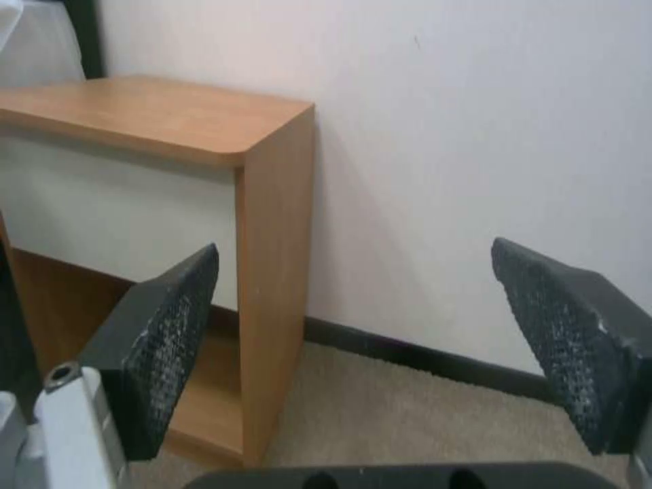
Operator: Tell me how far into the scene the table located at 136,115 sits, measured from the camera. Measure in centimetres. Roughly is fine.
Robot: About 43 cm.
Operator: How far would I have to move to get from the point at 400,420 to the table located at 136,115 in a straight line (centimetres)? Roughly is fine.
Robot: Estimated: 63 cm.
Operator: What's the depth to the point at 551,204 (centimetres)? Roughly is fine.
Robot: Looks like 59 cm.
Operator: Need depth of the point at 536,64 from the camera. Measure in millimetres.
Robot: Around 529 mm.
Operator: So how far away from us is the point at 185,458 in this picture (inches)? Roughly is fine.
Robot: Somewhere near 23 in.
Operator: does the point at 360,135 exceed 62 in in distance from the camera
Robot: No.
